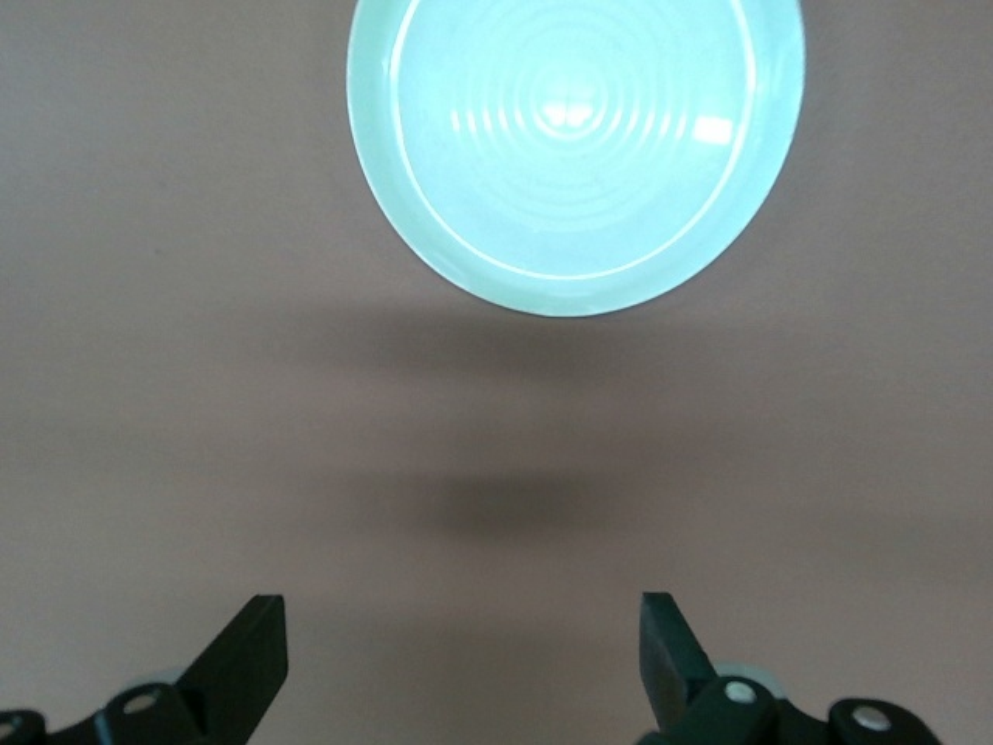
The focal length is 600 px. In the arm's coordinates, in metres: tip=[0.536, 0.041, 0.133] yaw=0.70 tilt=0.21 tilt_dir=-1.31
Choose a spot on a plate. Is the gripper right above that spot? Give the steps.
Plate: at (567, 154)
Spot straight below the gripper: (505, 427)
Gap right in the picture ~ 0.029 m
Gap up in the picture ~ 0.127 m
Picture right, in the arm's axes = (cos(yaw), sin(yaw)) = (cos(0.70), sin(0.70)) = (0.765, 0.644)
Picture up, in the arm's axes = (-sin(yaw), cos(yaw)) = (-0.644, 0.765)
Move = gap right * picture right + gap up * picture up = 0.029 * (0.765, 0.644) + 0.127 * (-0.644, 0.765) = (-0.060, 0.116) m
Target = tip + move = (0.536, 0.041) + (-0.060, 0.116) = (0.476, 0.157) m
Distance to move = sqrt((-0.060)**2 + 0.116**2) = 0.131 m
Lined up (within 0.02 m)? 0.131 >= 0.02, so no
